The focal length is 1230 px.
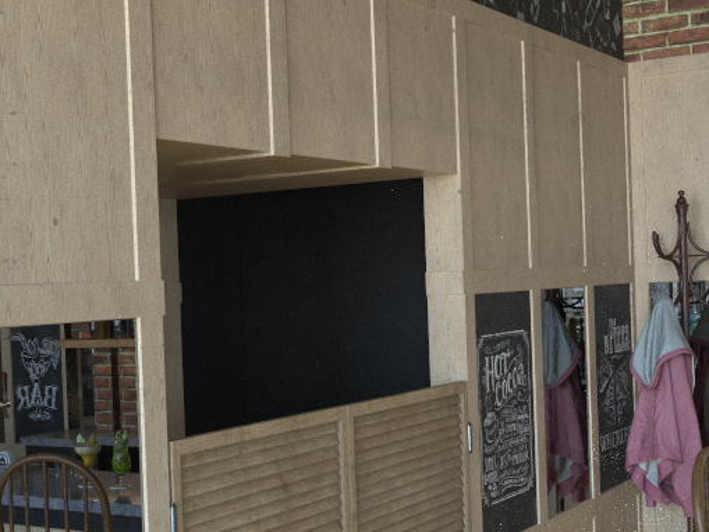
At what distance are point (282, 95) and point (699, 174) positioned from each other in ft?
8.36

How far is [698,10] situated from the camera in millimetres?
4897

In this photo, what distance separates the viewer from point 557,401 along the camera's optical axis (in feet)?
14.0

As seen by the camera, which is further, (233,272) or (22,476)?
(233,272)

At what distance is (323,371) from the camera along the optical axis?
5058mm

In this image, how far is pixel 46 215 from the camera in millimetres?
2156

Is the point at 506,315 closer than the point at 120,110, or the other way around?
the point at 120,110

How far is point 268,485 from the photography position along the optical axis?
2.72 meters

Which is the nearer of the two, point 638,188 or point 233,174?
point 233,174

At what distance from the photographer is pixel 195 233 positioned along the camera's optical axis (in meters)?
5.00

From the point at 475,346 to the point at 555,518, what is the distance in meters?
0.85

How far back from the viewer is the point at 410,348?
4859 millimetres

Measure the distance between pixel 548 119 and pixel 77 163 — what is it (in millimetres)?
2366

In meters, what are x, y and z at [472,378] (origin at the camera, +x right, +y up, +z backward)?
(0.35, -0.33, -3.65)

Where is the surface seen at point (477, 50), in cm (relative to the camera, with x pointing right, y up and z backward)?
(37, 65, -378)

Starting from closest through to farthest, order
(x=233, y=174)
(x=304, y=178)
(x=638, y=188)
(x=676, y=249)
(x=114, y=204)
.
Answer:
(x=114, y=204), (x=233, y=174), (x=304, y=178), (x=676, y=249), (x=638, y=188)

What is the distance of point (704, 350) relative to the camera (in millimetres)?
4875

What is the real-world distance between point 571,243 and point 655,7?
45.6 inches

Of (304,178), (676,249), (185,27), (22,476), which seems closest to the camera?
(22,476)

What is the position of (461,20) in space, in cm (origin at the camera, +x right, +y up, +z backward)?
(31, 72, -367)

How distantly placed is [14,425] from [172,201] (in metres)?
2.13

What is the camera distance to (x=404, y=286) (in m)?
4.87

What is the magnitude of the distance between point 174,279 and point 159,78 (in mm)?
1752
